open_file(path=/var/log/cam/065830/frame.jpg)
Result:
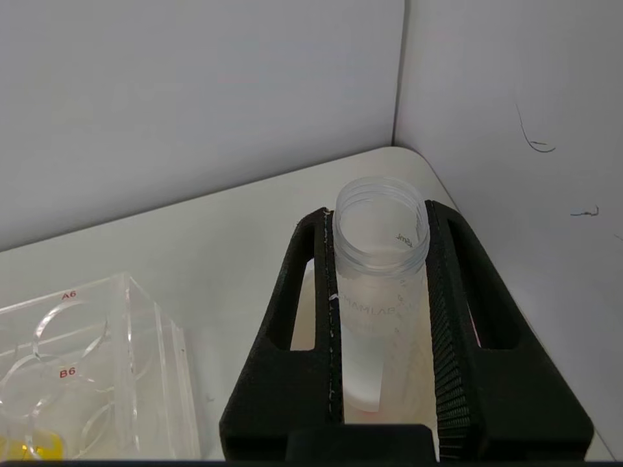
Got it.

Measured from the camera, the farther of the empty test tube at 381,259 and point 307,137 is point 307,137.
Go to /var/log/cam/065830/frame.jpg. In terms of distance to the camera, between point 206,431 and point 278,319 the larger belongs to point 206,431.
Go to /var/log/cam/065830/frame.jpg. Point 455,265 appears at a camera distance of one hundred twenty-eight millimetres.
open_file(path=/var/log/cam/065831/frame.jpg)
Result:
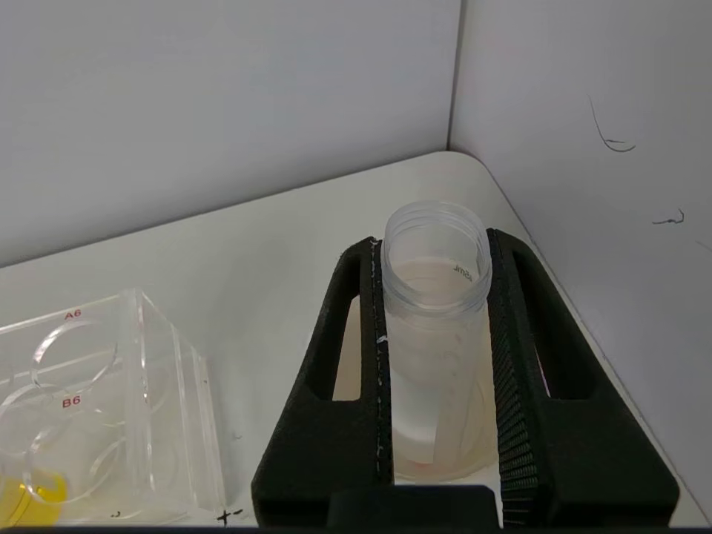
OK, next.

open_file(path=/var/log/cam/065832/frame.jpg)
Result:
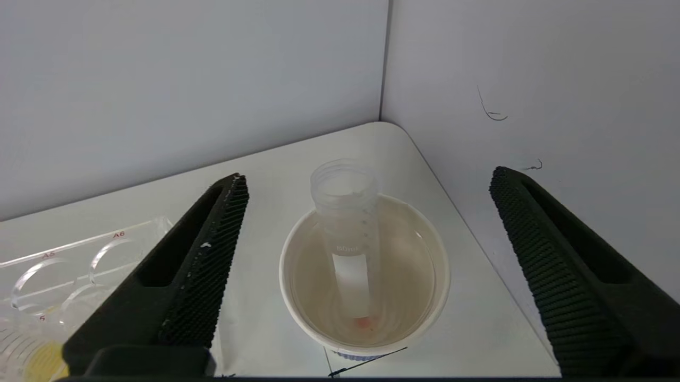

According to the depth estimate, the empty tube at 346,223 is one hundred seventy-five millimetres from the camera.
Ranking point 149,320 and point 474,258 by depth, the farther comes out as point 474,258.
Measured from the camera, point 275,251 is two hundred sixty-four millimetres away.
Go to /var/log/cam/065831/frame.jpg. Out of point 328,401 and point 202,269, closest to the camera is point 328,401.
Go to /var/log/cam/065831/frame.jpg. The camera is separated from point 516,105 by two hundred fifty-two millimetres.
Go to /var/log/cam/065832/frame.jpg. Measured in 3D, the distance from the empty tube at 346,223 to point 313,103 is one hundred eighty millimetres.
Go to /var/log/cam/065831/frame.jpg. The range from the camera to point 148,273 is two hundred ninety-four millimetres.
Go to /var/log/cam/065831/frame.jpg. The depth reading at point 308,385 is one hundred fifteen millimetres.
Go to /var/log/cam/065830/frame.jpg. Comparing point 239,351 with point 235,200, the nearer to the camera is point 239,351.
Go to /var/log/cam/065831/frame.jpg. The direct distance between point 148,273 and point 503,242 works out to two hundred twenty-one millimetres.
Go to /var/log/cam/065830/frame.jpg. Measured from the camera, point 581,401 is two hundred ten millimetres away.
